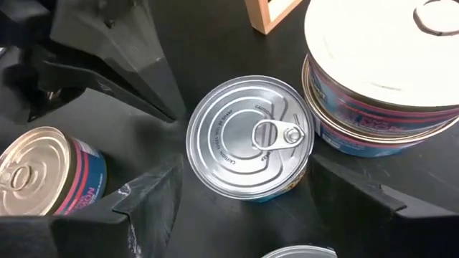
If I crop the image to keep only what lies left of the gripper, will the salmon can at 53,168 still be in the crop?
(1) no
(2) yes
2
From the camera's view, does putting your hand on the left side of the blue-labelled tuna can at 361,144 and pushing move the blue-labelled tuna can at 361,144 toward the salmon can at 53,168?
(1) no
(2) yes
1
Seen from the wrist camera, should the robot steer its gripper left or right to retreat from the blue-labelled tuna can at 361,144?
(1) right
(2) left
2
